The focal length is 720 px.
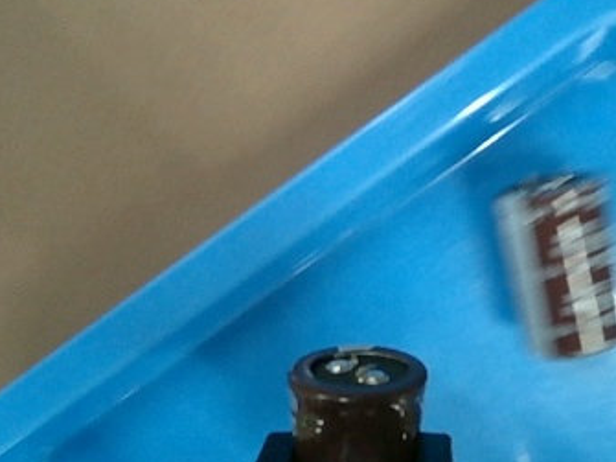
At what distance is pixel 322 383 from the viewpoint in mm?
146

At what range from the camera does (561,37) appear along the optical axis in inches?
6.50

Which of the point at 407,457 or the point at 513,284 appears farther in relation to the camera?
the point at 513,284

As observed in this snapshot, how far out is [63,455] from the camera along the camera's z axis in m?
0.226

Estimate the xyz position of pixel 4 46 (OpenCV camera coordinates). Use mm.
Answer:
(-84, -51, 210)

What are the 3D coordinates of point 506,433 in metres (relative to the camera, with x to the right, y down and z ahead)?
(0.062, 0.063, 0.215)

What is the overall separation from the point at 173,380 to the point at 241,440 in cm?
2.8

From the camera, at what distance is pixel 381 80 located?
0.203 meters

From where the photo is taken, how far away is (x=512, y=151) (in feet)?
0.657

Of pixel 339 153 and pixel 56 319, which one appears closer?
pixel 339 153

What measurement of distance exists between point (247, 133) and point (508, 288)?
0.292 feet

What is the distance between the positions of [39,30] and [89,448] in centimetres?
12.3

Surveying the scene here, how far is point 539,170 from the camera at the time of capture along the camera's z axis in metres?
0.200

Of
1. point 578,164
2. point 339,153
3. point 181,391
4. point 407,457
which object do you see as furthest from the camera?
point 181,391

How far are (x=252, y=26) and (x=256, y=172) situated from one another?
0.134ft

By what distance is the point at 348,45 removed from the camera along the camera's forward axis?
0.202 m

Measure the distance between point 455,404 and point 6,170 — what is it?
14.9 cm

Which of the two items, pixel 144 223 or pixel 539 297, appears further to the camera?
pixel 144 223

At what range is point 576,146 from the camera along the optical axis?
198mm

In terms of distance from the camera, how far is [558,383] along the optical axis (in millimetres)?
211

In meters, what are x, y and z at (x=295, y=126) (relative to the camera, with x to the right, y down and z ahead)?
(-0.003, -0.030, 0.207)

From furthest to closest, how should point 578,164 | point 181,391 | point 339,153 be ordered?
point 181,391 > point 578,164 > point 339,153

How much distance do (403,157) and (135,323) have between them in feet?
0.259
